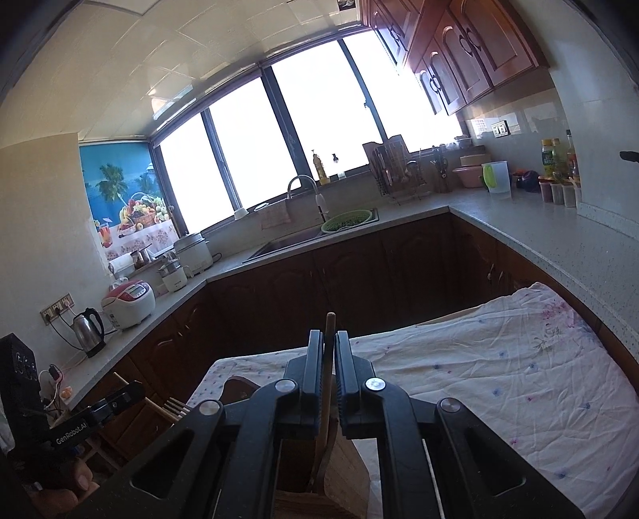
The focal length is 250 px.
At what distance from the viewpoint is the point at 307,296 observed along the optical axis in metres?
1.344

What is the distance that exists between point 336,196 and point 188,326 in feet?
4.097

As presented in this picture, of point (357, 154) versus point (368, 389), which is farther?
point (357, 154)

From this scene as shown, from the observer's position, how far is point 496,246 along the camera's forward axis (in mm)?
621

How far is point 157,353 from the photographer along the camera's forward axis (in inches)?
37.15

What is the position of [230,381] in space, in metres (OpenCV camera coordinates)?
(-0.079, 0.090, 0.180)

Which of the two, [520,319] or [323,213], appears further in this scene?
[323,213]

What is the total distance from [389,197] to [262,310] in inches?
41.91

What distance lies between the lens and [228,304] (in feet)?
4.817

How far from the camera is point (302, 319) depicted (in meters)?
1.412

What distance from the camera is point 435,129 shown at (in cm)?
146.9

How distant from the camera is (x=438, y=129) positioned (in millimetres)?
1463

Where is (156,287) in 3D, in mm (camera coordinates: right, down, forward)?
(-1224, 97, 1488)

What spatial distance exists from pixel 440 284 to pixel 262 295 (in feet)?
3.231

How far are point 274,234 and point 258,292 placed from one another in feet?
1.920

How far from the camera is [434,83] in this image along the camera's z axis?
1.024 meters

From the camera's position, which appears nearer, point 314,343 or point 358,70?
point 314,343

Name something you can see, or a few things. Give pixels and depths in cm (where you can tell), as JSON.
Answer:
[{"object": "fork", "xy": [175, 407]}, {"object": "holder", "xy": [344, 471], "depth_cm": 14.5}, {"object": "cloth-covered table", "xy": [499, 379], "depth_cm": 25.3}, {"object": "stick", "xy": [329, 351], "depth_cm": 11.1}]
